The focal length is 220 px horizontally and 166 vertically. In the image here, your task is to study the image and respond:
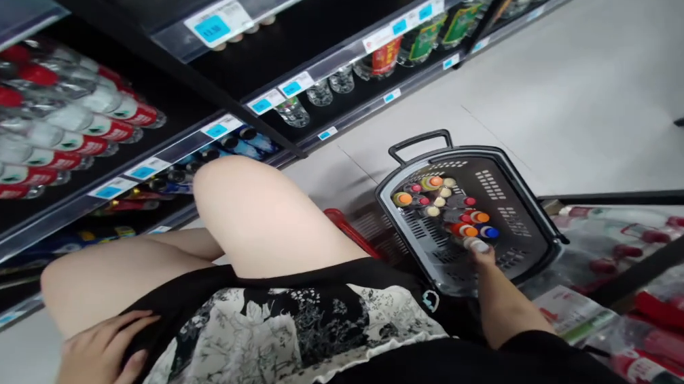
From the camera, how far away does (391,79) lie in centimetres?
81.6

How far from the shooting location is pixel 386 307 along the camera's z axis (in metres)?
0.308

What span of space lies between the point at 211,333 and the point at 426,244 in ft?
2.508

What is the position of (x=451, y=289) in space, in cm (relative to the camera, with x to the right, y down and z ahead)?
(28.4, 33.5, 52.1)

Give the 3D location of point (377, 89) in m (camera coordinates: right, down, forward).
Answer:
(0.139, -0.524, 0.827)

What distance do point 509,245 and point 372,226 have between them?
1.624 ft

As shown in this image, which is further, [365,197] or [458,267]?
[365,197]

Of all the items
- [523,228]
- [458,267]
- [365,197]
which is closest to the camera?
[523,228]

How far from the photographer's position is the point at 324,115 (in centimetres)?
85.0

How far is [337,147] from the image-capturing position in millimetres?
949

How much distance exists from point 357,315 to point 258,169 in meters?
0.291

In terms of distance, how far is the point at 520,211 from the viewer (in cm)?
54.9

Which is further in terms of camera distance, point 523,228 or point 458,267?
point 458,267

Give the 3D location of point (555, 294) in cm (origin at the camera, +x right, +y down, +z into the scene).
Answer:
(43.0, 27.4, 38.1)

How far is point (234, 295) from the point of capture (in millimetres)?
322

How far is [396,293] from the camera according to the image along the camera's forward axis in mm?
318

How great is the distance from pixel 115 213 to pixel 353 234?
84.2 cm

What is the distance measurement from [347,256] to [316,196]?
63.2cm

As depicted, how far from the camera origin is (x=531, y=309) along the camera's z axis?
31.1 centimetres

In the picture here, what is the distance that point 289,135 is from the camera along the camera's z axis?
0.854 metres

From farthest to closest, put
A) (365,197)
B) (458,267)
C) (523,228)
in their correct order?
1. (365,197)
2. (458,267)
3. (523,228)

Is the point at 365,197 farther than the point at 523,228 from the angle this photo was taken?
Yes

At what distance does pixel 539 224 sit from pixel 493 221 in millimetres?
165
